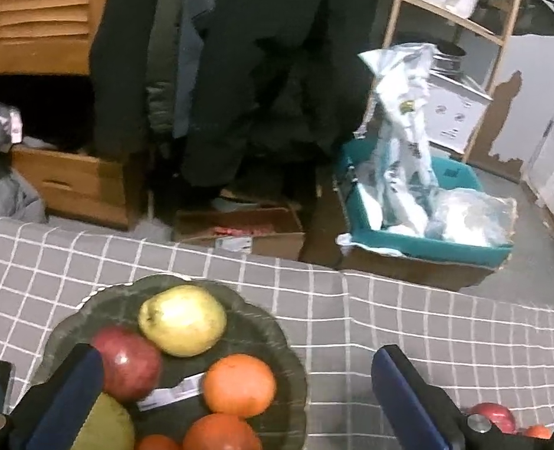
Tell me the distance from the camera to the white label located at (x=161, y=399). 301 mm
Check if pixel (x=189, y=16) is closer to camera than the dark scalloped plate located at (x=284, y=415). No
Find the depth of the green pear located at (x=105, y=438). 215 mm
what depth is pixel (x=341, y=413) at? 307 mm
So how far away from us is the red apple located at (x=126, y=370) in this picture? 256 mm
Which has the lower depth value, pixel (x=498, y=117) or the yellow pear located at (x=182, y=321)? The yellow pear located at (x=182, y=321)
